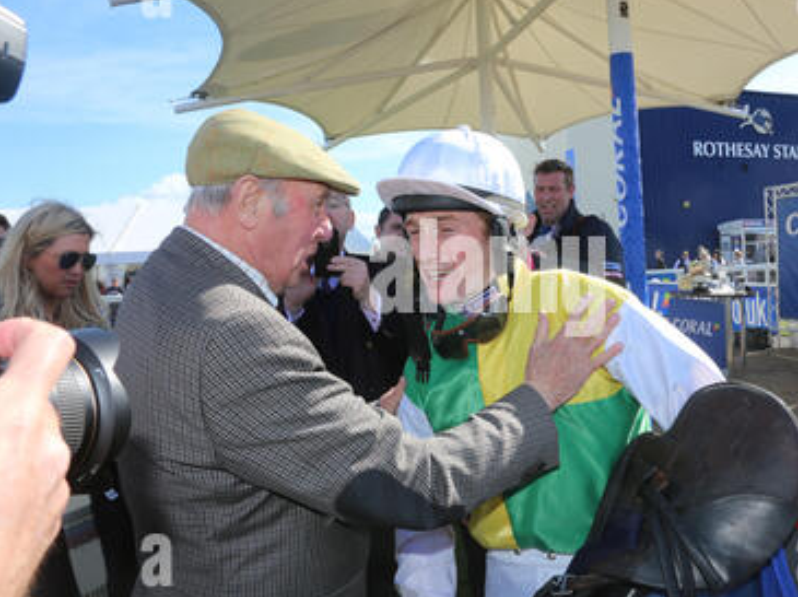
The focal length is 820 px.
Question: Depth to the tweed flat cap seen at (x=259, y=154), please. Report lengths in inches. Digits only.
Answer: 53.6

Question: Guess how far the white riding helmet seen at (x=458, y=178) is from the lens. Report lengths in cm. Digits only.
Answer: 153.0

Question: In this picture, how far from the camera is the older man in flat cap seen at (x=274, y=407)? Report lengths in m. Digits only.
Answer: 1.142

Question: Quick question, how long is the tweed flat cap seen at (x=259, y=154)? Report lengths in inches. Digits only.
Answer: 11.3

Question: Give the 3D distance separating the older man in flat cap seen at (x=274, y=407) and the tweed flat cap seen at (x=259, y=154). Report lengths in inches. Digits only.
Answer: 18.0

